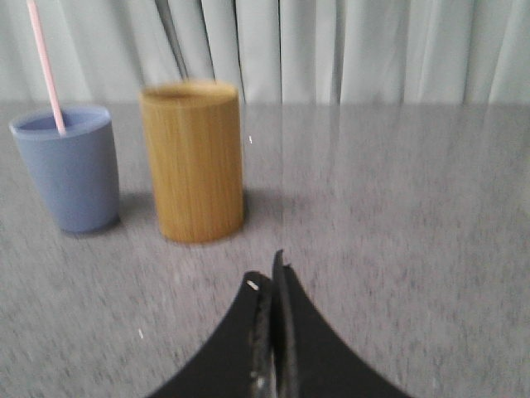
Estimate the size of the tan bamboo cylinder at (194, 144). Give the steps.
Real size ≈ 14.4 cm
Endpoints: (186, 81), (207, 240)
Size in the image = √((207 − 186)² + (240 − 81)²) = 160 px
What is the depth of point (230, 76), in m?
0.765
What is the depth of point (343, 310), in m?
0.282
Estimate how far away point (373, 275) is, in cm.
31.4
